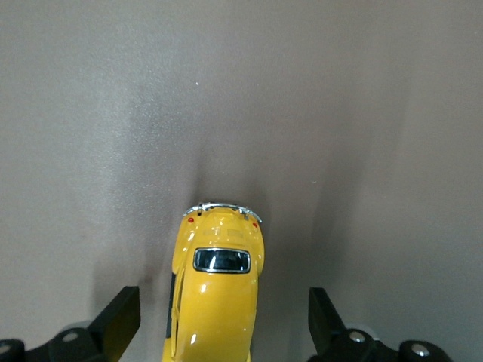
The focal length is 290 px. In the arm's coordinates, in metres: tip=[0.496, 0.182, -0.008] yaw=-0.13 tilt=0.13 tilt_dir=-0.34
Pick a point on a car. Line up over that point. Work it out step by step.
Car: at (223, 323)
Where the gripper would land: (225, 294)
Offset right in the image ≈ -0.004 m
Offset up in the image ≈ 0.005 m (measured in the arm's xy plane; from this camera angle, the point appears below the landing spot)
Image right, in the arm's axes = (cos(yaw), sin(yaw)) = (cos(-0.13), sin(-0.13)) = (0.992, -0.130)
Image up, in the arm's axes = (-sin(yaw), cos(yaw)) = (0.130, 0.992)
Move = offset right × image right + offset up × image up = -0.004 × (0.992, -0.130) + 0.005 × (0.130, 0.992) = (-0.003, 0.005) m
Goal = tip + move = (0.496, 0.182) + (-0.003, 0.005) = (0.493, 0.187) m
Length of the move = √((-0.003)² + 0.005²) = 0.006 m
Lined up before the move (within 0.02 m)? 0.006 < 0.02, so yes
